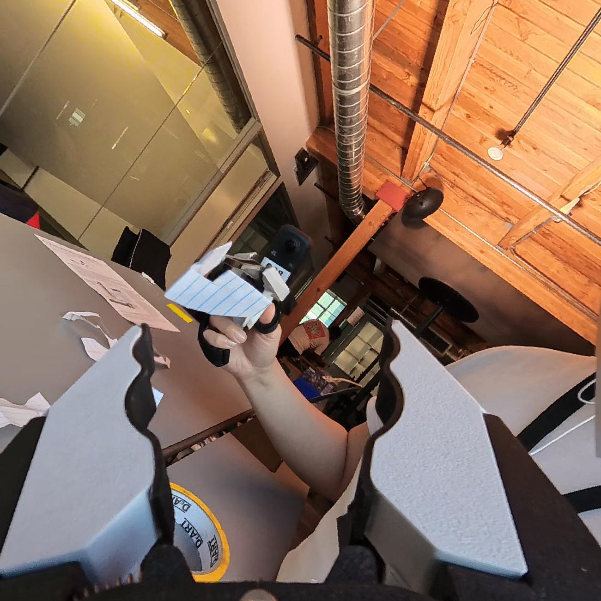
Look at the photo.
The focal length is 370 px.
The real-world distance between the yellow tape roll @ (x=209, y=538) and the spot at pixel (x=473, y=403) is approximately twenty-nine centimetres.
The z-distance from the camera to the yellow tape roll @ (x=209, y=538) is twenty-eight centimetres.
The spot at pixel (x=389, y=126) is more remote from the camera than the spot at pixel (x=473, y=403) by four hundred forty-one centimetres.
